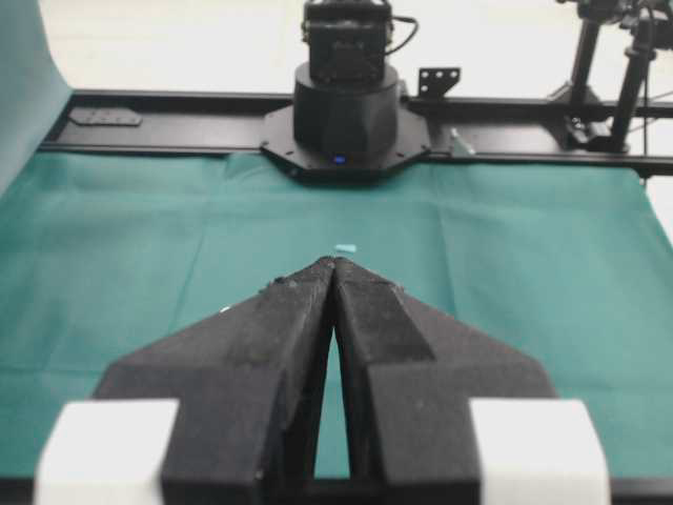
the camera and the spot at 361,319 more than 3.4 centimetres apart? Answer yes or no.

yes

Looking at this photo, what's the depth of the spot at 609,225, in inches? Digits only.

26.4

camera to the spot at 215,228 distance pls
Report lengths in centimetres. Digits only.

64.0

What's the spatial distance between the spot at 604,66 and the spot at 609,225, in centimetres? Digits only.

30.8

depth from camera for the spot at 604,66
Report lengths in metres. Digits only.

0.874

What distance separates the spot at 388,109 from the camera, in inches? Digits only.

28.8

